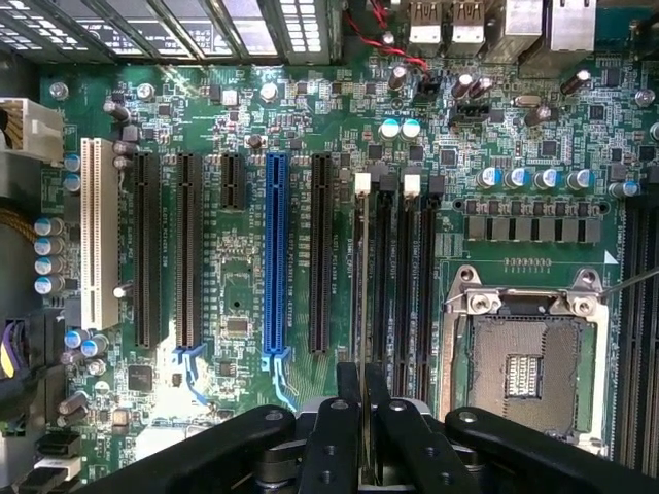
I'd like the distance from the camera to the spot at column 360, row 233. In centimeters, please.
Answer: Approx. 18.6 centimeters
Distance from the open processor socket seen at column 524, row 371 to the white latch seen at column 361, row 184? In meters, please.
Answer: Approx. 0.115 meters
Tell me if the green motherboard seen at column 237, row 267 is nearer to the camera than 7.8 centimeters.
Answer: No
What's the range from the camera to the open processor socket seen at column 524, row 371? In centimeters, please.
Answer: Approx. 18.7 centimeters
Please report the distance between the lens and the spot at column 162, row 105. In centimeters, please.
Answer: Approx. 18.8 centimeters
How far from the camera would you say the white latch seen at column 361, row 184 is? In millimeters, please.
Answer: Approx. 169 millimeters
